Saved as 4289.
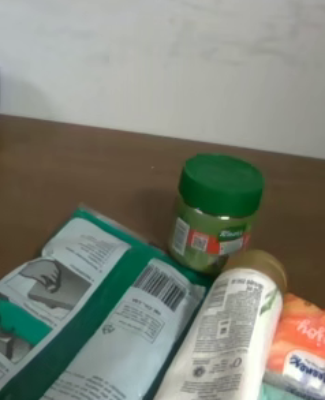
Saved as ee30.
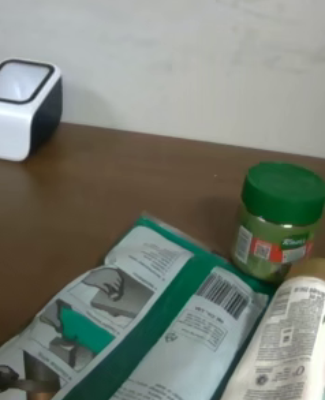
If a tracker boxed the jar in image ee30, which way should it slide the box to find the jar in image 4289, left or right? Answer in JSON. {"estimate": "left"}
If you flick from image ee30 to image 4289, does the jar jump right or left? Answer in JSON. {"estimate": "left"}
